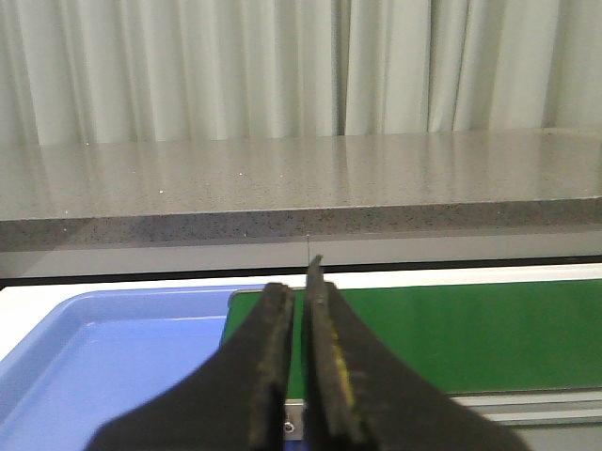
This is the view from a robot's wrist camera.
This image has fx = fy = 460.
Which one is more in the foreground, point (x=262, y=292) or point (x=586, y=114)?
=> point (x=262, y=292)
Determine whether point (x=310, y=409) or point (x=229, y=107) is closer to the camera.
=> point (x=310, y=409)
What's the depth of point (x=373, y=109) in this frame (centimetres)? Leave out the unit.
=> 116.2
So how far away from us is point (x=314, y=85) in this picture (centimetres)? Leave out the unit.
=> 113.3
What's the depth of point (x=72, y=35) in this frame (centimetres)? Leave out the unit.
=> 106.7
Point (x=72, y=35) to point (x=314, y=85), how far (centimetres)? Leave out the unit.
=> 56.9
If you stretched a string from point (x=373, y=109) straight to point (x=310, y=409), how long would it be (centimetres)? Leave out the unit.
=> 112.4
